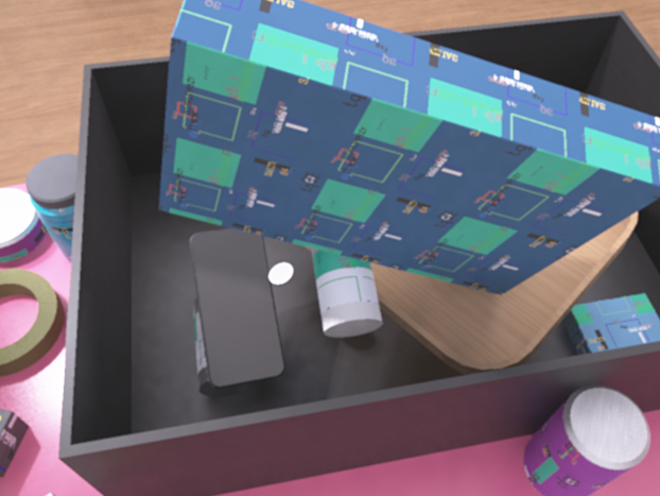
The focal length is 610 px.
The can at 2,225 sits 675 millimetres from the camera.
The distance separating the surface at 213,369 and the can at 2,225 is roughly 311 millimetres.
The distance from the camera to the phone at 236,307 is 575 millimetres.
The z-distance from the camera to the surface at 50,18 is 2105 millimetres.
